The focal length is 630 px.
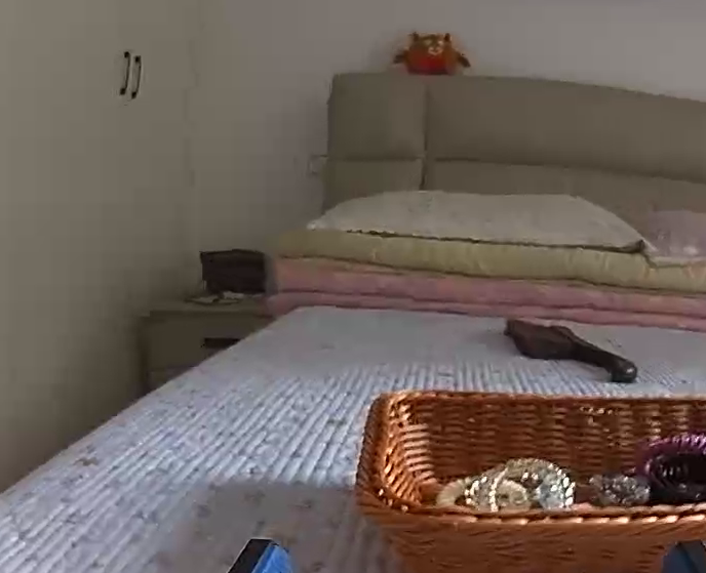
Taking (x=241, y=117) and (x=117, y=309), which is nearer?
(x=117, y=309)

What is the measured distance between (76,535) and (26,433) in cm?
113.0

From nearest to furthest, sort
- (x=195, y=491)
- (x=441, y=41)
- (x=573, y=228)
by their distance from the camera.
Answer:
(x=195, y=491), (x=573, y=228), (x=441, y=41)

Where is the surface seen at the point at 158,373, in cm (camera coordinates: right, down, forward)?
(-58.6, 24.1, 182.3)

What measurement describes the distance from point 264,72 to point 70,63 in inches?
31.25

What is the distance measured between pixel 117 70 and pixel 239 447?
1.450 m

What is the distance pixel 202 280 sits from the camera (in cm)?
216.2

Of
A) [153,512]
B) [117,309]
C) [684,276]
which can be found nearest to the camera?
[153,512]

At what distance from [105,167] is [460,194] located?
3.065 ft

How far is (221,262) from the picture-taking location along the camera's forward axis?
6.809ft

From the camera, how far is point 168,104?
6.260ft

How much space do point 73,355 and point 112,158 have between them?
532 millimetres

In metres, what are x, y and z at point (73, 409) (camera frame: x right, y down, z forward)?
(-0.716, 0.279, 1.472)

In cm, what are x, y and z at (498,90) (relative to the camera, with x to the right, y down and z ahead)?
(40.7, -59.1, 179.2)

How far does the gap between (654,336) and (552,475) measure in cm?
82.6

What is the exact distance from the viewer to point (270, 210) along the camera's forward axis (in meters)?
2.086

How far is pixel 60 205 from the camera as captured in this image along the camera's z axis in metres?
1.415

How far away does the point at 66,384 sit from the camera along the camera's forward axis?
1449mm

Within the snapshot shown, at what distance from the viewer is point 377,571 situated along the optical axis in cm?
30.5

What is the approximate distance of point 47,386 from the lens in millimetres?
1371

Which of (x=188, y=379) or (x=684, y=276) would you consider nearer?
(x=188, y=379)

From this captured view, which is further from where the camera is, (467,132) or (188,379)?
(467,132)

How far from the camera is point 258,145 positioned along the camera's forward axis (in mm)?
2080
